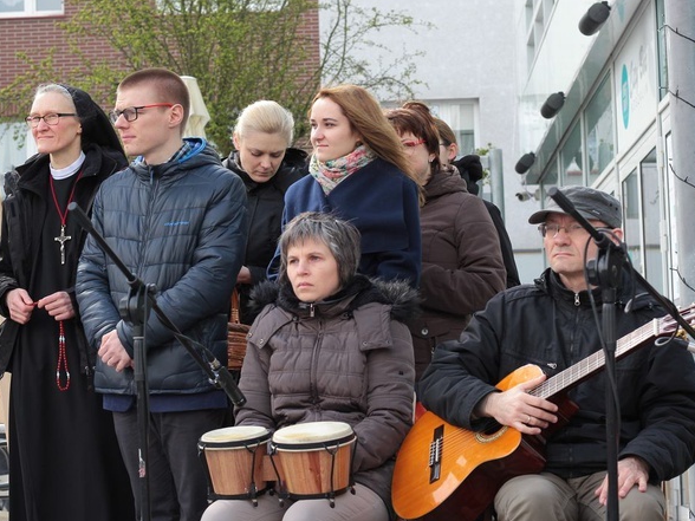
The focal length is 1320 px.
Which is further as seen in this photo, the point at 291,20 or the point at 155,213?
the point at 291,20

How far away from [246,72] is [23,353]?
11.9 m

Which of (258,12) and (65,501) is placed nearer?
(65,501)

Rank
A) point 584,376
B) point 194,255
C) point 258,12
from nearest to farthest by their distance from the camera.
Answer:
point 584,376 < point 194,255 < point 258,12

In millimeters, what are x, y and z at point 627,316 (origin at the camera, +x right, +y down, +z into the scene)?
(1025, 204, 4864)

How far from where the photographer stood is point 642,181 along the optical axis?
39.9ft

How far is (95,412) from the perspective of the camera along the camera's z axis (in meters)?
5.89

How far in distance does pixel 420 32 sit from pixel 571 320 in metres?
18.1

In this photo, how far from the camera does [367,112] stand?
5.76m

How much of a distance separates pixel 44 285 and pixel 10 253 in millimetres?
235

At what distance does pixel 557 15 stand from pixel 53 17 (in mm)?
10189

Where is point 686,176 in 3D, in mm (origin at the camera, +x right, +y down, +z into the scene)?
(1517, -376, 5938)

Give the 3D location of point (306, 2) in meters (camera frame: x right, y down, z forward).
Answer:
(-0.57, -3.59, 18.44)

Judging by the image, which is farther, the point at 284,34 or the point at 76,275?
the point at 284,34

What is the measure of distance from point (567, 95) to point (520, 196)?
5.26 meters

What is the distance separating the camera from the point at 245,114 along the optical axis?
6.37 metres

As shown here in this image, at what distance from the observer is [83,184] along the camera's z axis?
19.7ft

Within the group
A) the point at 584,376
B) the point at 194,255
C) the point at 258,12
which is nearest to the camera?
the point at 584,376

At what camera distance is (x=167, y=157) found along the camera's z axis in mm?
5711

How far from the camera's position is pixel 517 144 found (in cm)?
2227

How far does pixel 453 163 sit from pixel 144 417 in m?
3.42

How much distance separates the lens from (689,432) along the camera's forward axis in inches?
183

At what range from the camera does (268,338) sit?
5250 millimetres
